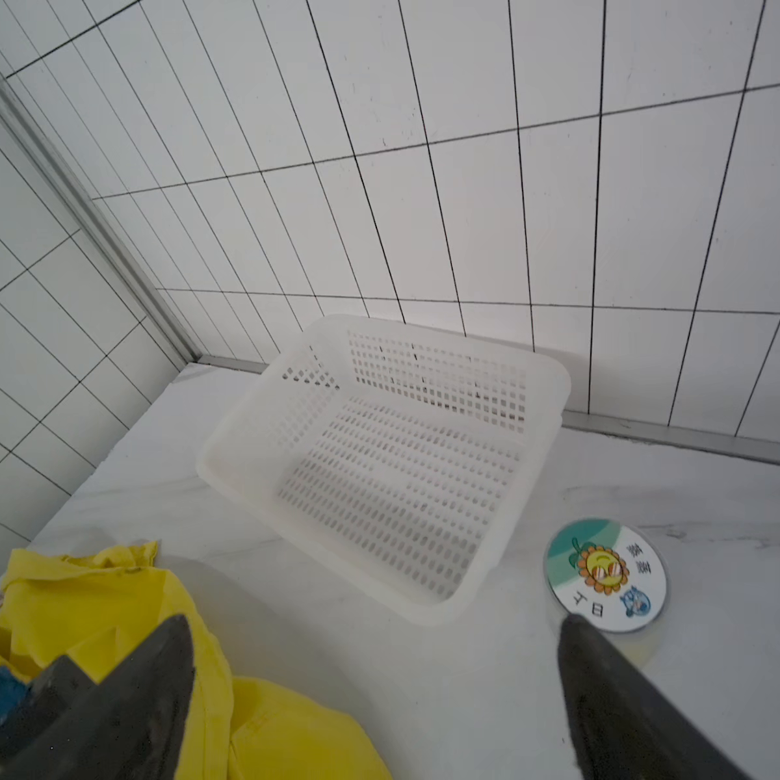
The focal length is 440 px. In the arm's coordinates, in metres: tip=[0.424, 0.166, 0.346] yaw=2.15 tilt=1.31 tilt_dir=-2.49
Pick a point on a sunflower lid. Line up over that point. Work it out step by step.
Sunflower lid: pixel (606, 573)
Going straight down, the gripper lands: below the picture
Gap right in the picture: about 0.107 m
Gap up in the picture: about 0.107 m
Picture right, in the arm's axes = (cos(yaw), sin(yaw)) = (cos(2.15), sin(2.15)) = (-0.547, 0.837)
Picture up, in the arm's axes = (-sin(yaw), cos(yaw)) = (-0.837, -0.547)
Move = gap right * picture right + gap up * picture up = 0.107 * (-0.547, 0.837) + 0.107 * (-0.837, -0.547) = (-0.148, 0.031) m
New position = tip + move = (0.424, 0.166) + (-0.148, 0.031) = (0.276, 0.197) m
Length of the move = sqrt((-0.148)^2 + 0.031^2) = 0.151 m
Lined up before moving (within 0.02 m)? 0.151 >= 0.02, so no
